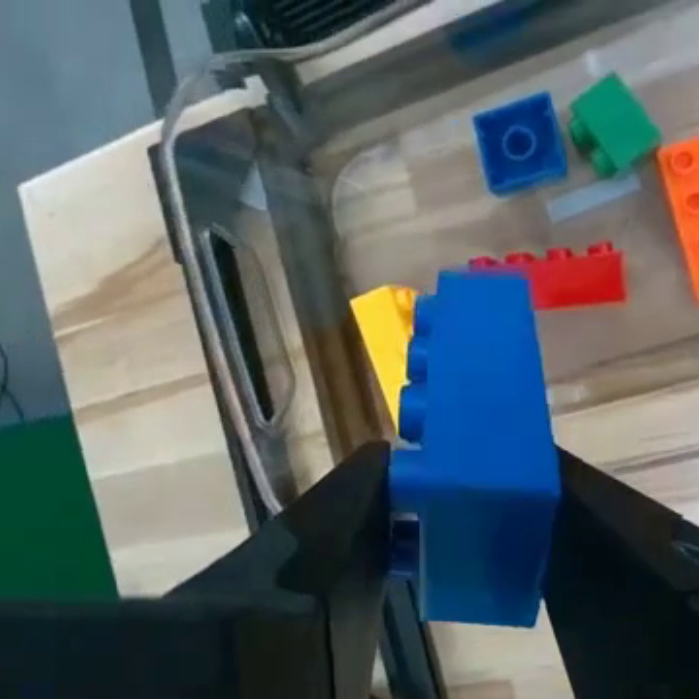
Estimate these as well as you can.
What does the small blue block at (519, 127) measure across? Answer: The small blue block at (519, 127) is roughly 3.3 cm across.
